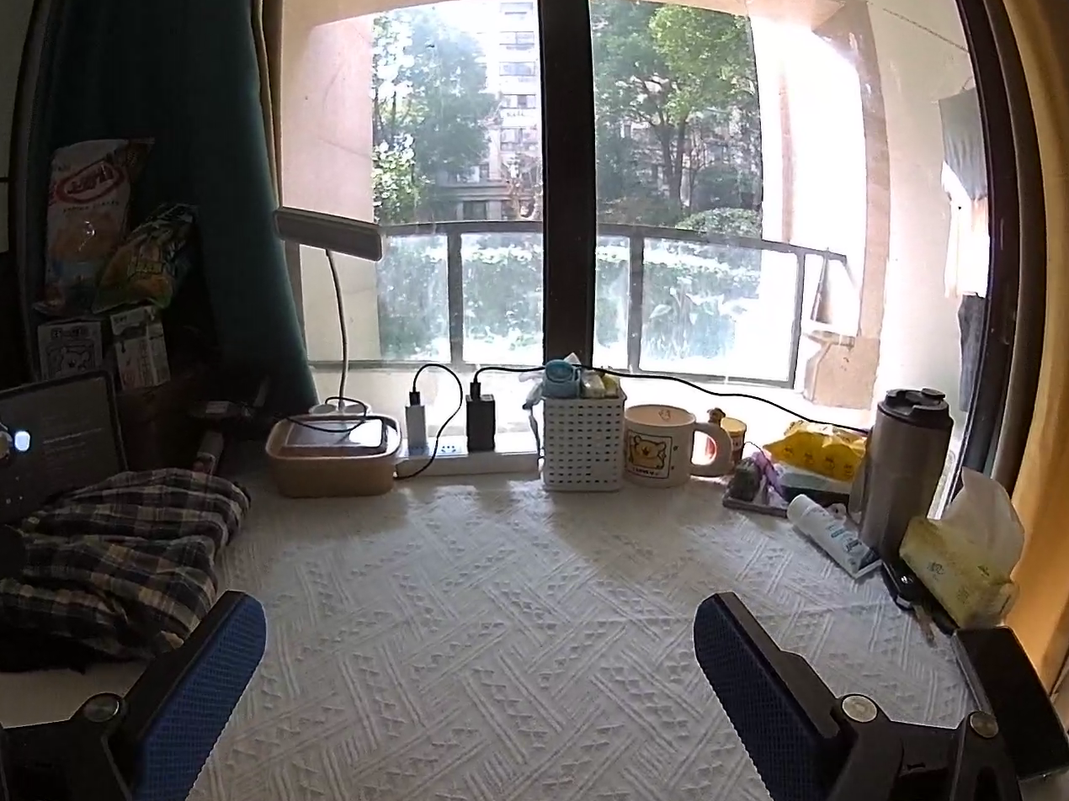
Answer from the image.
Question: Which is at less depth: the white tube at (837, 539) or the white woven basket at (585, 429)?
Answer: white tube

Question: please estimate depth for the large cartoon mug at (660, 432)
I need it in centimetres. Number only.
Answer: 57.9

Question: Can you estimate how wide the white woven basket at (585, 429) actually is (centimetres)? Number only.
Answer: 9.2

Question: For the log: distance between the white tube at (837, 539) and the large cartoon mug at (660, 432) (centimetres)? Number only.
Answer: 24.2

